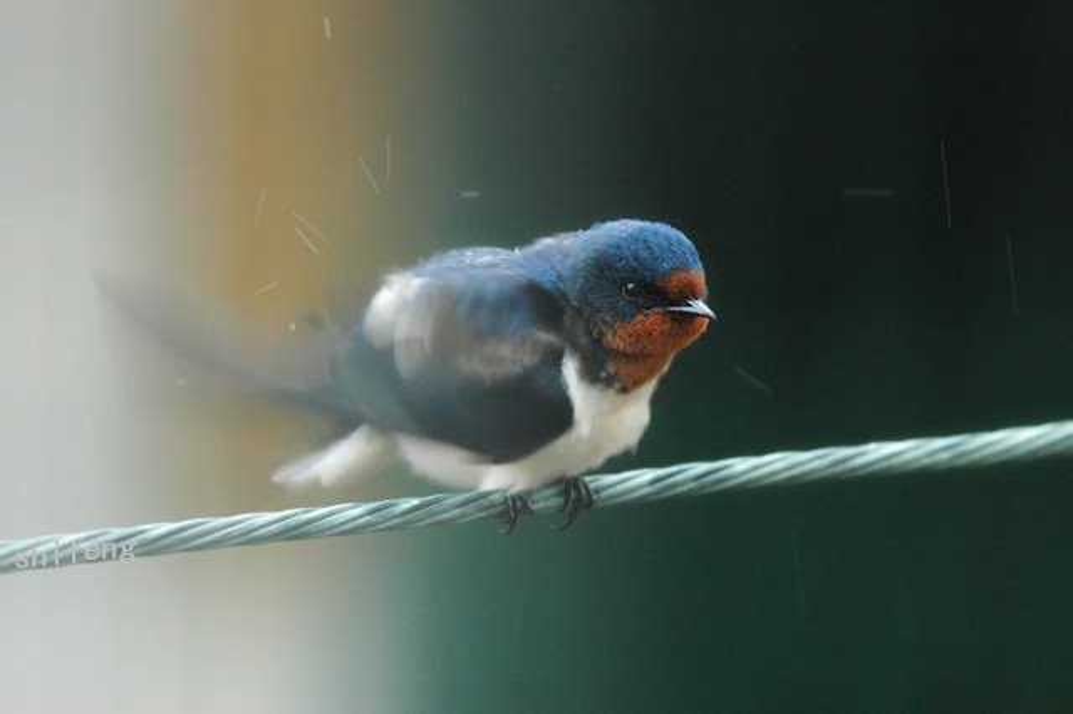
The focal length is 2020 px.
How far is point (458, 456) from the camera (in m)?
0.471
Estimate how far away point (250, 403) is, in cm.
41.5
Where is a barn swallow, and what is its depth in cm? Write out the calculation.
Position in the image: (513, 361)
Endpoints: (275, 475), (704, 284)
Apparent span = √((704 - 275)² + (475 - 284)²) = 470 px
True span ≈ 10.5 cm
Depth = focal length · true span / apparent span = 2020 · 10.5 / 470 = 45.1 cm
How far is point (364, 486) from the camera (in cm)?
47.4
